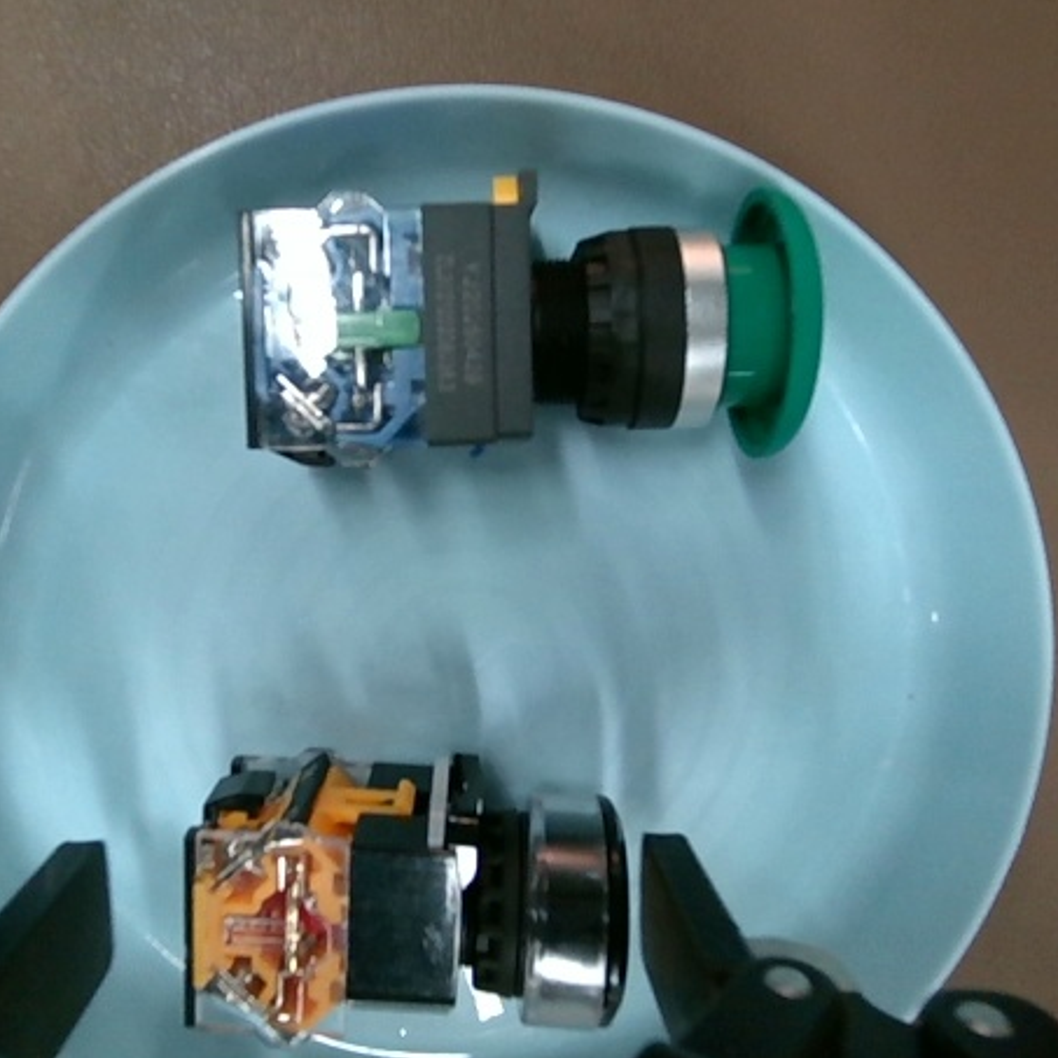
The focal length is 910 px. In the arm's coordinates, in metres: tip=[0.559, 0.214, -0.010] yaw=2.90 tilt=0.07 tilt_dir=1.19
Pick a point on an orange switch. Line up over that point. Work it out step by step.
Orange switch: pixel (384, 902)
Where the gripper would land: (380, 856)
Gap right in the picture ≈ 0.003 m
Gap up in the picture ≈ 0.009 m (as if seen from straight overhead; perspective puts the point's pixel below the landing spot)
Picture right, in the arm's axes = (cos(yaw), sin(yaw)) = (cos(2.90), sin(2.90)) = (-0.971, 0.239)
Picture up, in the arm's axes = (-sin(yaw), cos(yaw)) = (-0.239, -0.971)
Move = gap right · picture right + gap up · picture up = 0.003 · (-0.971, 0.239) + 0.009 · (-0.239, -0.971) = (-0.005, -0.008) m
New position = tip + move = (0.559, 0.214) + (-0.005, -0.008) = (0.554, 0.206) m
Distance to move = √((-0.005)² + (-0.008)²) = 0.009 m
Already lined up (within 0.02 m)? 0.009 < 0.02, so yes
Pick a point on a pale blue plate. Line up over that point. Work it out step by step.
Pale blue plate: pixel (33, 505)
Where the gripper would land: (380, 856)
Gap right in the picture ≈ -0.056 m
Gap up in the picture ≈ 0.067 m
Picture right, in the arm's axes = (cos(yaw), sin(yaw)) = (cos(2.90), sin(2.90)) = (-0.971, 0.239)
Picture up, in the arm's axes = (-sin(yaw), cos(yaw)) = (-0.239, -0.971)
Move = gap right · picture right + gap up · picture up = -0.056 · (-0.971, 0.239) + 0.067 · (-0.239, -0.971) = (0.038, -0.078) m
New position = tip + move = (0.559, 0.214) + (0.038, -0.078) = (0.597, 0.136) m
Distance to move = √(0.038² + (-0.078)²) = 0.087 m
Already lined up (within 0.02 m)? 0.087 ≥ 0.02, so no
